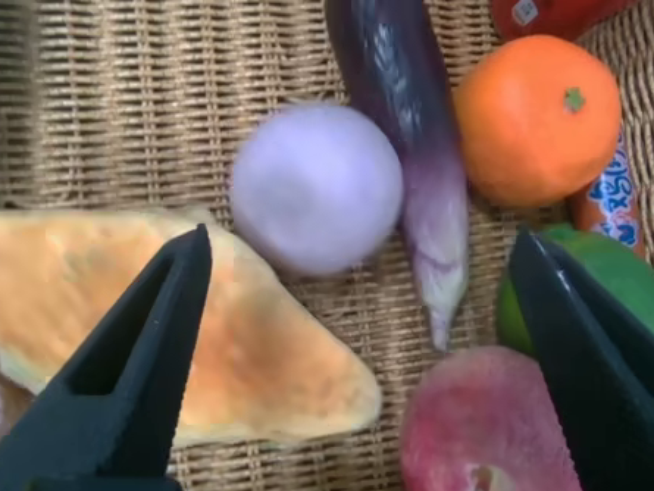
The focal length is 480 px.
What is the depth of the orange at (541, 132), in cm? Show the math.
True span ≈ 7.0 cm
Edges: (526, 36), (553, 202)
Span in the image = √((553 − 526)² + (202 − 36)²) = 168 px
Distance from the camera = focal length × true span ÷ span in the image = 480 × 7.0 ÷ 168 = 20.0 cm
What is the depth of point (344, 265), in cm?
18.4
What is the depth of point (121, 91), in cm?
20.3
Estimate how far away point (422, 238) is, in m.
0.194
